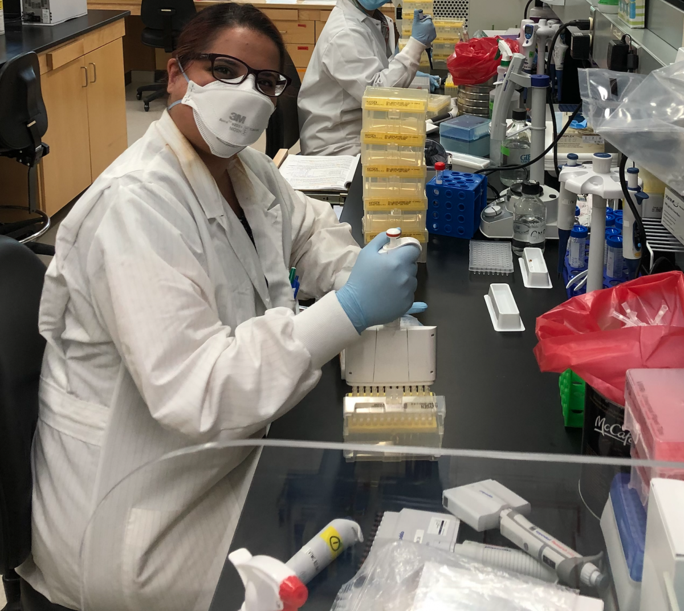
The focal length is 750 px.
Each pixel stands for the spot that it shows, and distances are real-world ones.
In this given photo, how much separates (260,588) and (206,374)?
0.43m

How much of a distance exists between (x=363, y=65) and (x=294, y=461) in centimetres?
243

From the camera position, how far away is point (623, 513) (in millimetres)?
679

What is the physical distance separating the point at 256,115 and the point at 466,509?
80cm

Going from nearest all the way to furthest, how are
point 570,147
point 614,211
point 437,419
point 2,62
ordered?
point 437,419, point 614,211, point 570,147, point 2,62

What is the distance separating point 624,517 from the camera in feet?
2.21

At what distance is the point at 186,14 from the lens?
559 cm

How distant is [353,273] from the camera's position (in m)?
1.19

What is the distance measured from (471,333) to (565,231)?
31cm

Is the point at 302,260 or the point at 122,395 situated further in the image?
the point at 302,260

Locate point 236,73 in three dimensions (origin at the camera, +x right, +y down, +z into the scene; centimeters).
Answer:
(-18, -39, 127)

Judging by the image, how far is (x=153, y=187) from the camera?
3.74 ft

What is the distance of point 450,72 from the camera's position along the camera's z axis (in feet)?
10.0

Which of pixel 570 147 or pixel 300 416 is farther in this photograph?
pixel 570 147

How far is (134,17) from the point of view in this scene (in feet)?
21.6

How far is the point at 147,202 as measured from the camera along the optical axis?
44.3 inches

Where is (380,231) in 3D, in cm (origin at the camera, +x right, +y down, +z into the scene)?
(9, -17, 172)

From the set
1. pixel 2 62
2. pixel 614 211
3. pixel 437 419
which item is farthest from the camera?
pixel 2 62

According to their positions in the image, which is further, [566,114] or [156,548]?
[566,114]

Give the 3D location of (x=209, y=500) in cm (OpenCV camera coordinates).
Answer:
(-20, 29, 111)

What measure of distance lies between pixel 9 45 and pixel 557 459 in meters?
3.49

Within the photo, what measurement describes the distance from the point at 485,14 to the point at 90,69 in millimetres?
2186

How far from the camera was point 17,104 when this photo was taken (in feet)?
9.73
